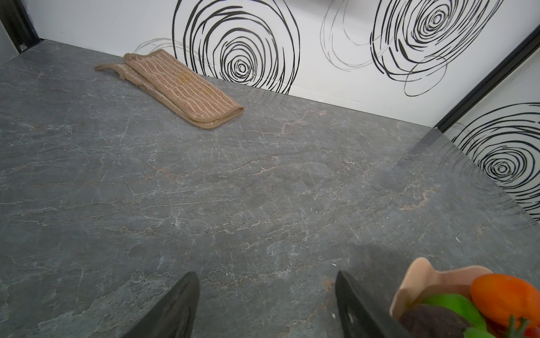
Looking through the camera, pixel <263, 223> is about 254 millimetres away.
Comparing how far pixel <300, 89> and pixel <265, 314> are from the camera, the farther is pixel <300, 89>.
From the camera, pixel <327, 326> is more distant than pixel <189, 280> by 115 millimetres.
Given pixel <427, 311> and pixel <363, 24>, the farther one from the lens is pixel <363, 24>.
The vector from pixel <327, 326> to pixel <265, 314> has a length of 69 millimetres.
